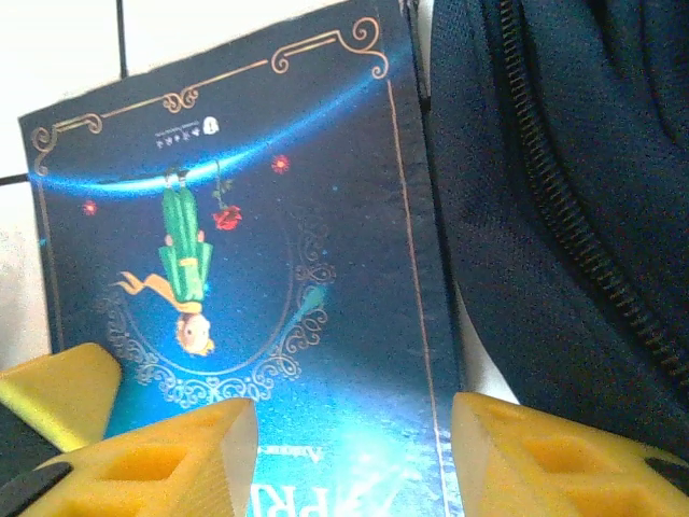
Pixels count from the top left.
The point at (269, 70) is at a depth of 4.8 inches.
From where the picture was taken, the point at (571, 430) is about 2.8 inches away.
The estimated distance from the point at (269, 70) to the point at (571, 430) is 4.5 inches.
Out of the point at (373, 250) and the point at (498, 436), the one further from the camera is the point at (373, 250).
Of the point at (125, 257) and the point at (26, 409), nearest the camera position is the point at (26, 409).
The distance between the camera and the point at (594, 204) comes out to 3.8 inches.
